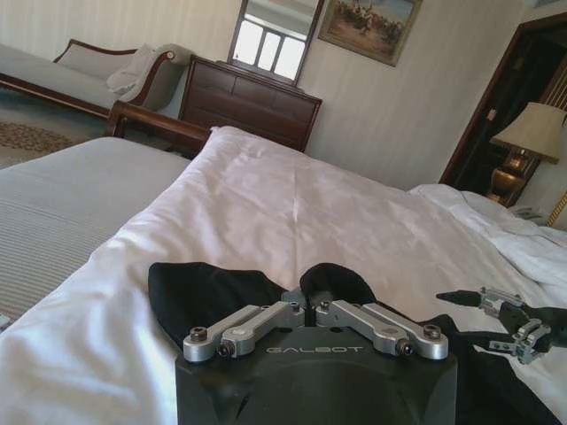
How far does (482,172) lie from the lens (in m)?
3.467

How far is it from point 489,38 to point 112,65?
3.520 meters

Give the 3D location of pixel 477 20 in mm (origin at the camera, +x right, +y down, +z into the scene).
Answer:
(1789, -1824, 3206)

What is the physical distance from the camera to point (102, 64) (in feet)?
10.388

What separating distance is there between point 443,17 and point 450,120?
3.131 ft

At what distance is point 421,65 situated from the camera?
333.7 cm

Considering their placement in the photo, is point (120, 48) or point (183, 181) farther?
point (120, 48)

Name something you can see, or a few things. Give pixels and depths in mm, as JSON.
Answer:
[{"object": "black shirt", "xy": [205, 287], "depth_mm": 441}]

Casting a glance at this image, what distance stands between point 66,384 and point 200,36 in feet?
11.478

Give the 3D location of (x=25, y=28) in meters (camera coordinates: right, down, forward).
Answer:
(-2.362, -1.719, 3.158)

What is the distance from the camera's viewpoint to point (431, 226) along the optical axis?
1.132m

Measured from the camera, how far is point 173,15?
3150 mm

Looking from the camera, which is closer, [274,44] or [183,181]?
[183,181]

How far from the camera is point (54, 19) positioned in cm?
313.8

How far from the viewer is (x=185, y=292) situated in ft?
1.365

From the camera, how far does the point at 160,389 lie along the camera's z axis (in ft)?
1.039

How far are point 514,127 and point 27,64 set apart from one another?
11.933ft

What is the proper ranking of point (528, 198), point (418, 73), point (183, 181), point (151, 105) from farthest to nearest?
1. point (418, 73)
2. point (151, 105)
3. point (528, 198)
4. point (183, 181)
